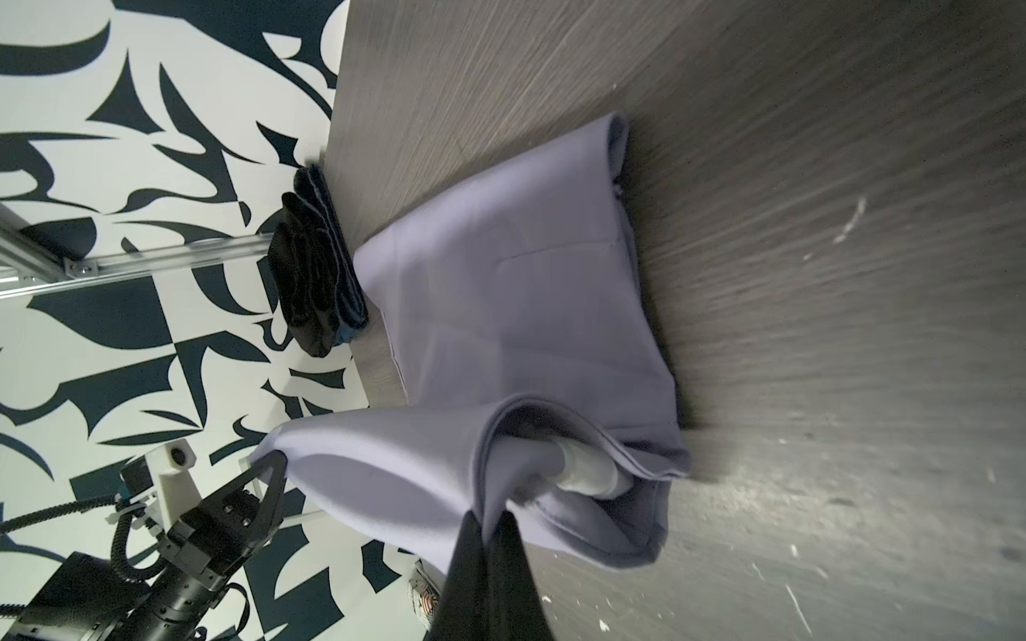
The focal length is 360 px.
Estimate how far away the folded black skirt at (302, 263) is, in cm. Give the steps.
True size ≈ 12.9 cm
Edges: (271, 274), (347, 249)
Apparent size = √((347 - 271)² + (274 - 249)²) = 80 px
Depth = focal length · true size / apparent size = 360 · 12.9 / 80 = 58.0 cm
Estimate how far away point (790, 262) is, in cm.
11.2
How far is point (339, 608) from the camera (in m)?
0.728
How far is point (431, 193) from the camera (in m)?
0.296
